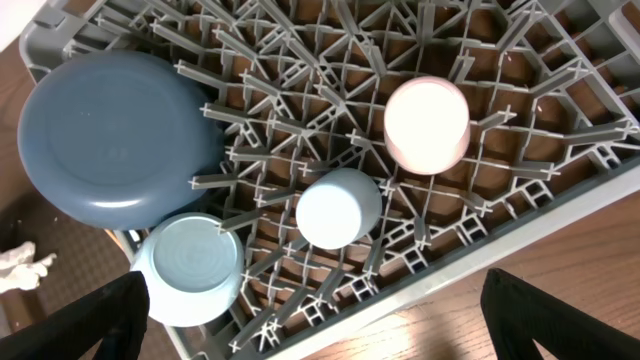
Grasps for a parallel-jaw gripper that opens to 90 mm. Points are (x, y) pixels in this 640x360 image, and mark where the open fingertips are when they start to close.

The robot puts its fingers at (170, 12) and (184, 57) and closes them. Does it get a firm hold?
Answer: Yes

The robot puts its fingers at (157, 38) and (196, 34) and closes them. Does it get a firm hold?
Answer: Yes

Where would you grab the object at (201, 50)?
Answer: [[168, 49], [186, 26]]

